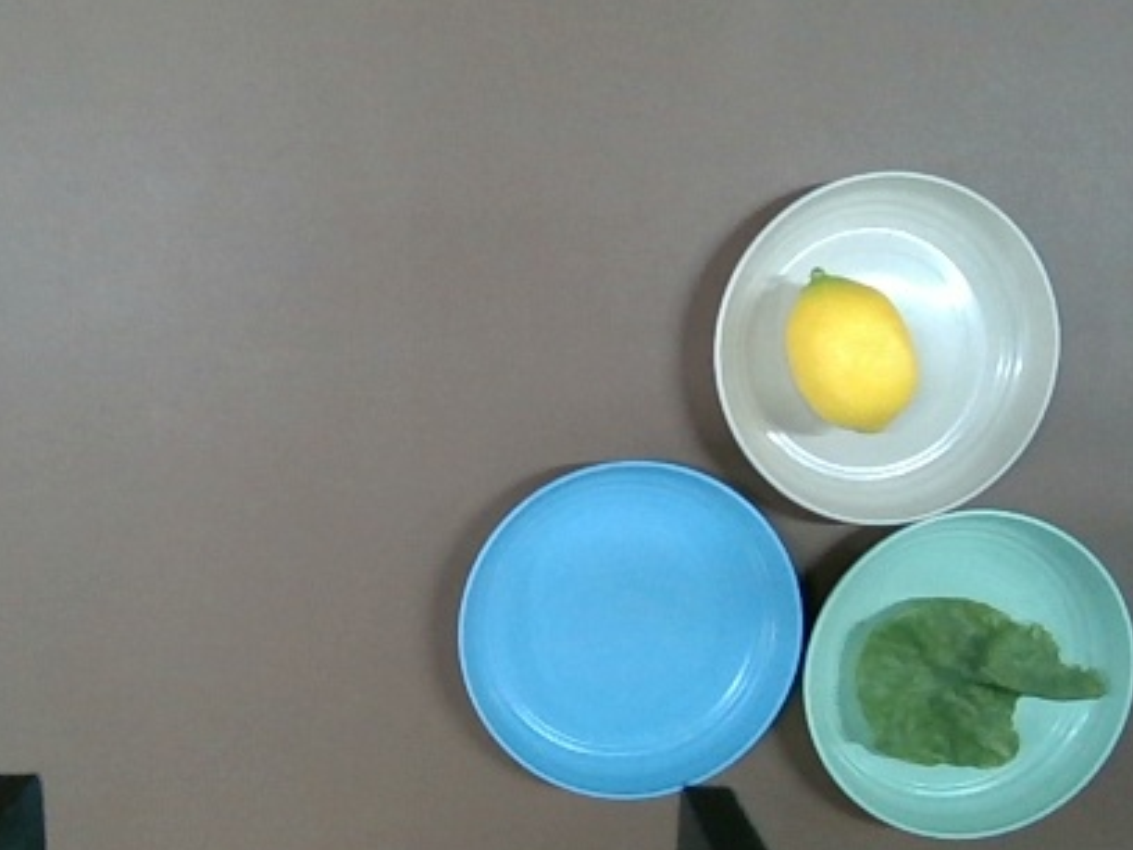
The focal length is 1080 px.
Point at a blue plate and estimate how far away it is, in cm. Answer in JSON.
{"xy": [628, 612], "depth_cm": 63.3}
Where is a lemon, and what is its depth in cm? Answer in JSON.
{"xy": [851, 351], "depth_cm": 55.7}
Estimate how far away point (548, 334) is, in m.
0.620
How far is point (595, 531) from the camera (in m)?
0.628
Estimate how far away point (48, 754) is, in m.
0.634
